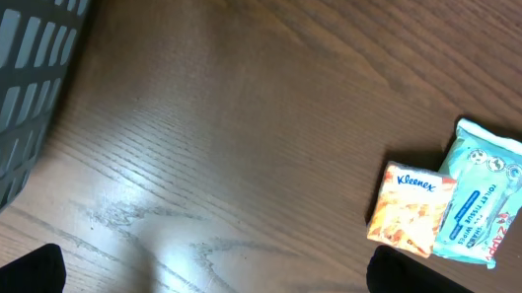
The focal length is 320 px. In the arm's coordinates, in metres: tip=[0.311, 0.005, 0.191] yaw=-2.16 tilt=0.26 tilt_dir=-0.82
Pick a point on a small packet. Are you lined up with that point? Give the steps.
Small packet: pixel (416, 189)
Going straight down, the gripper lands at: (199, 142)
Offset right in the picture ≈ 0.190 m
Offset up in the picture ≈ -0.036 m
Picture right, in the arm's axes = (cos(yaw), sin(yaw)) = (cos(-2.16), sin(-2.16)) = (-0.556, -0.831)
Picture up, in the arm's axes = (-sin(yaw), cos(yaw)) = (0.831, -0.556)
Move = offset right × picture right + offset up × picture up = 0.190 × (-0.556, -0.831) + (-0.036) × (0.831, -0.556) = (-0.136, -0.138) m
Goal = tip + move = (0.311, 0.005) + (-0.136, -0.138) = (0.175, -0.133) m
Distance to move = √((-0.136)² + (-0.138)²) = 0.194 m
Lined up (within 0.02 m)? 0.194 ≥ 0.02, so no
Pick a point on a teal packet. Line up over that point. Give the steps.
Teal packet: pixel (484, 163)
Going straight down, the gripper lands at: (199, 142)
Offset right in the picture ≈ 0.253 m
Offset up in the picture ≈ -0.014 m
Picture right, in the arm's axes = (cos(yaw), sin(yaw)) = (cos(-2.16), sin(-2.16)) = (-0.556, -0.831)
Picture up, in the arm's axes = (-sin(yaw), cos(yaw)) = (0.831, -0.556)
Move = offset right × picture right + offset up × picture up = 0.253 × (-0.556, -0.831) + (-0.014) × (0.831, -0.556) = (-0.152, -0.202) m
Goal = tip + move = (0.311, 0.005) + (-0.152, -0.202) = (0.159, -0.197) m
Distance to move = √((-0.152)² + (-0.202)²) = 0.253 m
Lined up already (within 0.02 m)? 0.253 ≥ 0.02, so no
